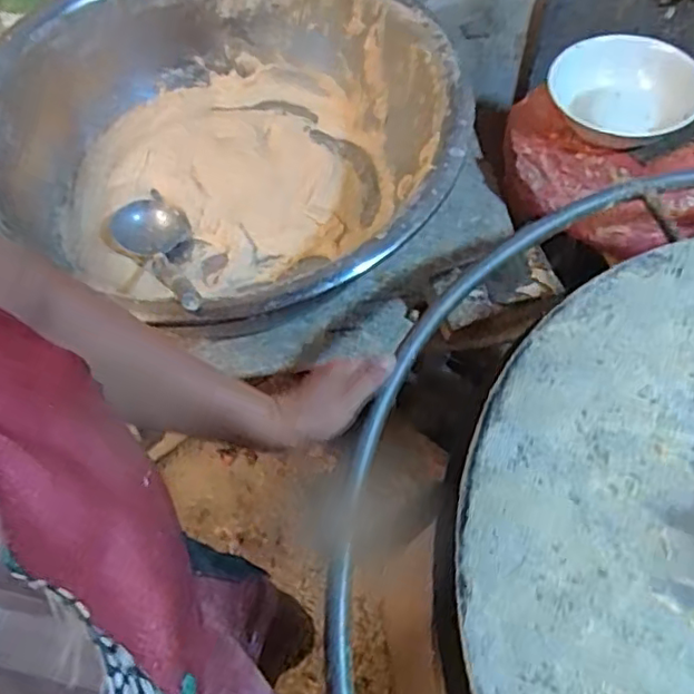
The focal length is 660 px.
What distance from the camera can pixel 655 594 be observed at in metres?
0.47

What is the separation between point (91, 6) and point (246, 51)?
0.23 metres

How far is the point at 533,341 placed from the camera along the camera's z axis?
0.57 m

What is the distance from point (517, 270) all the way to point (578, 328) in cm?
25.6

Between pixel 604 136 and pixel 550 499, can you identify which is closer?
pixel 550 499

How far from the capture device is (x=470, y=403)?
141.7cm

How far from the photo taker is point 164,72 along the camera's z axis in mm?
984

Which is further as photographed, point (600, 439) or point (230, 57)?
point (230, 57)

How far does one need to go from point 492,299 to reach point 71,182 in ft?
2.00

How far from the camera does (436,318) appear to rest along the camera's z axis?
1.993ft

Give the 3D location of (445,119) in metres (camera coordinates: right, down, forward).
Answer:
(0.110, -0.257, 0.753)

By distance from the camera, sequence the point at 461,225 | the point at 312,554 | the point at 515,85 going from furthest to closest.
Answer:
the point at 312,554
the point at 515,85
the point at 461,225

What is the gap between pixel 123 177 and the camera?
0.95m

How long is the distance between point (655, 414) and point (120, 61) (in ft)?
2.75

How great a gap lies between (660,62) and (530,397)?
0.59 metres

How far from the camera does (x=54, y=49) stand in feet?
2.88

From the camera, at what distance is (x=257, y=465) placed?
1401 millimetres

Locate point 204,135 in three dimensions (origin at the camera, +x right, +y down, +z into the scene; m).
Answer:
(-0.214, -0.317, 0.982)

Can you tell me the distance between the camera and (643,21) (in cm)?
106.6

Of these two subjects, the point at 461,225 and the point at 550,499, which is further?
the point at 461,225

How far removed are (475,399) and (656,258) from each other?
2.681 feet

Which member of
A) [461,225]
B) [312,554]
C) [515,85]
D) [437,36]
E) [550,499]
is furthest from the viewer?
[312,554]

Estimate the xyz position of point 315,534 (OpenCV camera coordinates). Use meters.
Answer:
(-0.063, 0.375, 1.331)
